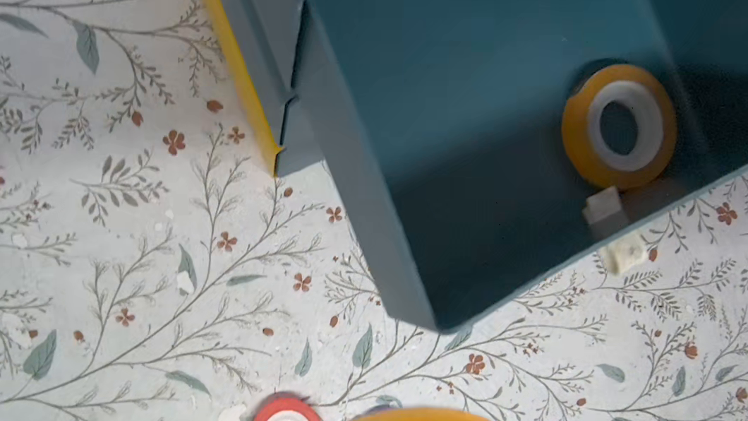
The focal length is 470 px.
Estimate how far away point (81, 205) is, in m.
0.34
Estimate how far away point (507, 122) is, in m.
0.22
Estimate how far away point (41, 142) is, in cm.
33.7
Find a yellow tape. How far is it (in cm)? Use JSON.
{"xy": [581, 139], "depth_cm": 22.0}
